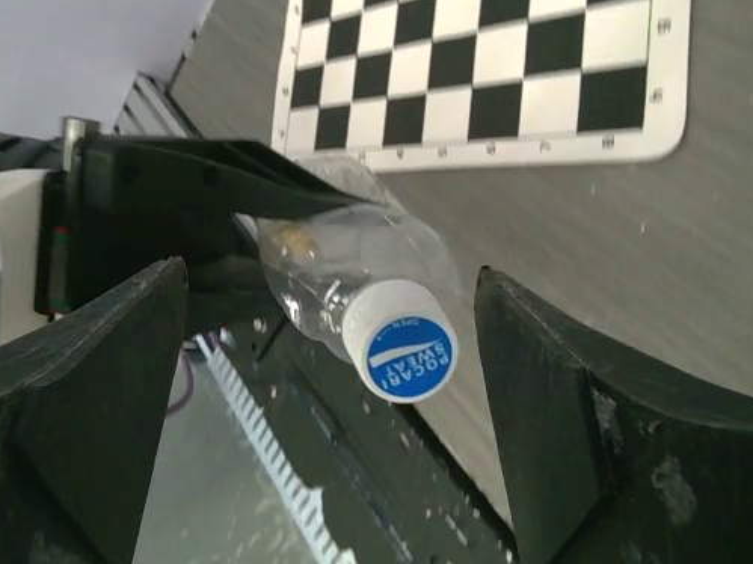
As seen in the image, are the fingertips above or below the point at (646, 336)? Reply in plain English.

The fingertips appear above the point at (646, 336) in the image.

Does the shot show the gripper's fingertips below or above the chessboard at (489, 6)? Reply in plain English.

The gripper's fingertips appear below the chessboard at (489, 6) in the shot.

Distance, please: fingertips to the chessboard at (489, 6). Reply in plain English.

Straight-line range from the fingertips to the chessboard: 32.4 cm.

